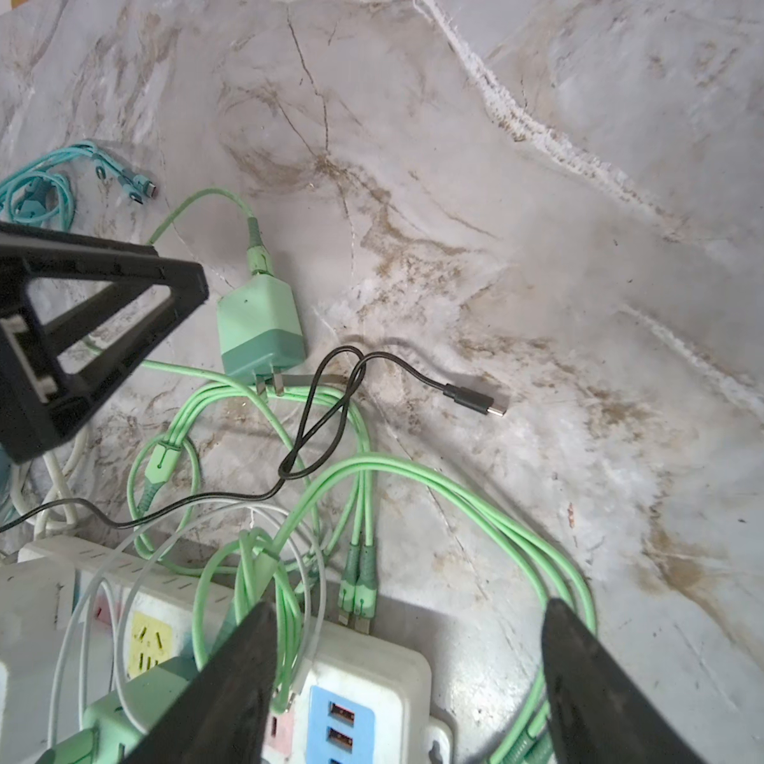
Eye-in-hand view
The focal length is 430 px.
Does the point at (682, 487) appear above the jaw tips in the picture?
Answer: Yes.
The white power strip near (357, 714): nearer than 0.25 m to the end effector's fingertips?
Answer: Yes.
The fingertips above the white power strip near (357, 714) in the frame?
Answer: Yes.
